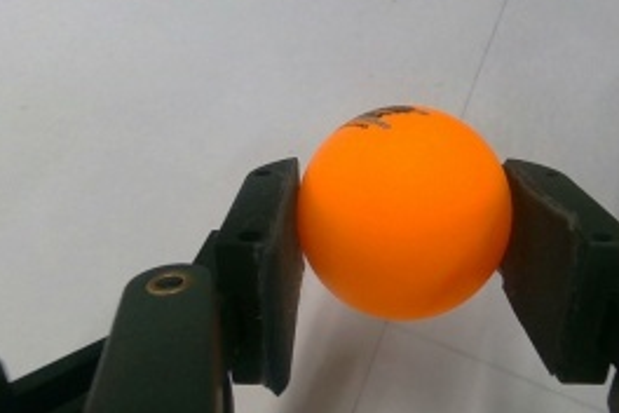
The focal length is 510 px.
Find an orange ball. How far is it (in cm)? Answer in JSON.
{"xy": [404, 191], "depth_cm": 7.5}
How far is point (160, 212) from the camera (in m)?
0.151
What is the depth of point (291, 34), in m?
0.198
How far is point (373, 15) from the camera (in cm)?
21.1
